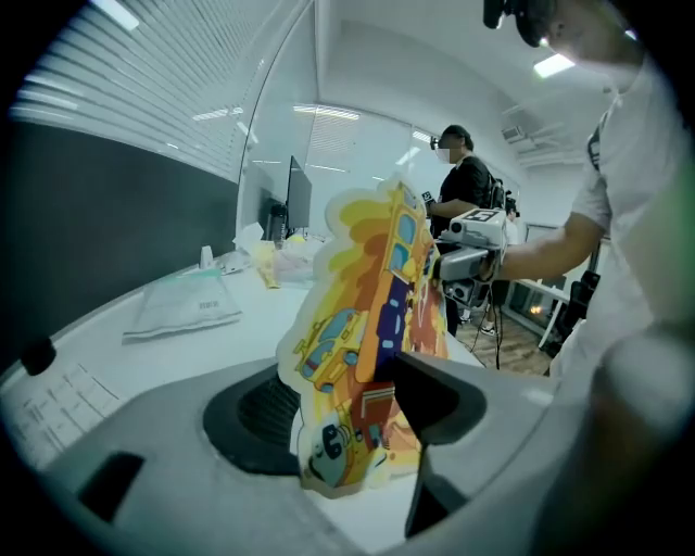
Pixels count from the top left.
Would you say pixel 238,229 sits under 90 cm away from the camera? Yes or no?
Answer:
yes
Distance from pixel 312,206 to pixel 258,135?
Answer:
I'd say 125.9 cm.
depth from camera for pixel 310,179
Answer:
The depth is 170.3 cm.
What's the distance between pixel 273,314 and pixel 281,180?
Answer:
~112.7 cm
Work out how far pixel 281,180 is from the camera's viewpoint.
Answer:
That's 103.0 cm.
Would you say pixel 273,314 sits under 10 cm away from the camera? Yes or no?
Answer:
no
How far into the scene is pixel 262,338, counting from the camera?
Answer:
Approximately 19.3 cm.
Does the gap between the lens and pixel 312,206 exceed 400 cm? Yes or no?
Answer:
no
